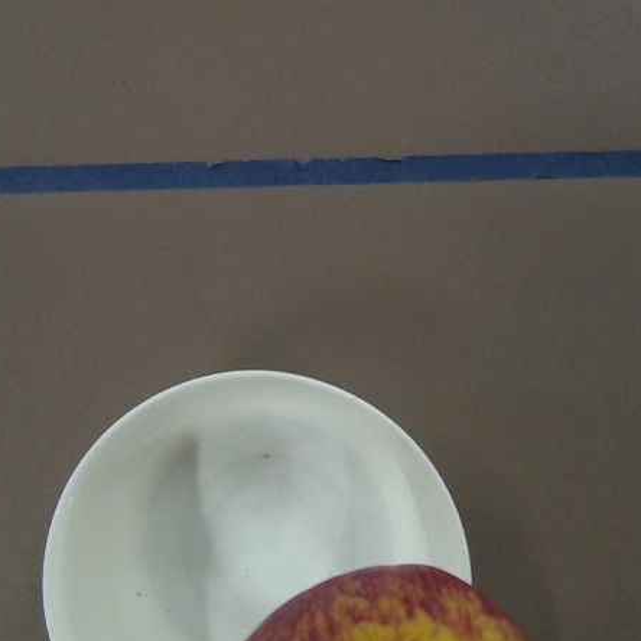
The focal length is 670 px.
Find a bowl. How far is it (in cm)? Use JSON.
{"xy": [247, 487], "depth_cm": 23.1}
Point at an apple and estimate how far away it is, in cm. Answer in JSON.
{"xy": [384, 628], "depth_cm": 13.4}
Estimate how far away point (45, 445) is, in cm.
23.4
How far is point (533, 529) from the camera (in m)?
0.235
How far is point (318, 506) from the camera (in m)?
0.230
